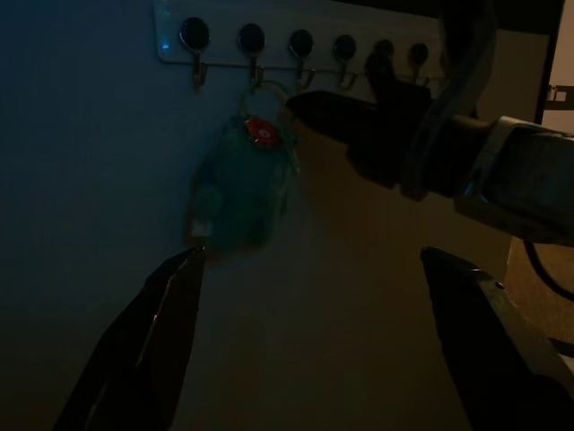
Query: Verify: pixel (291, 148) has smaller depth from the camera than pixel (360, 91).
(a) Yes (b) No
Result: (a) Yes
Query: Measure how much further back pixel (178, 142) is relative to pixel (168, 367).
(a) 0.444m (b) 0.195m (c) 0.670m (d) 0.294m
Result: (b) 0.195m
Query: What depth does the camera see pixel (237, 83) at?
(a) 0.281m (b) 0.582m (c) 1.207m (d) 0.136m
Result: (a) 0.281m
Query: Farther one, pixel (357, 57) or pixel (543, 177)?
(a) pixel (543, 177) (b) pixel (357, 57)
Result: (b) pixel (357, 57)
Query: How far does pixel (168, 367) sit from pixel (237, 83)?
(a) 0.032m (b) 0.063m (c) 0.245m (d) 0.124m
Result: (c) 0.245m
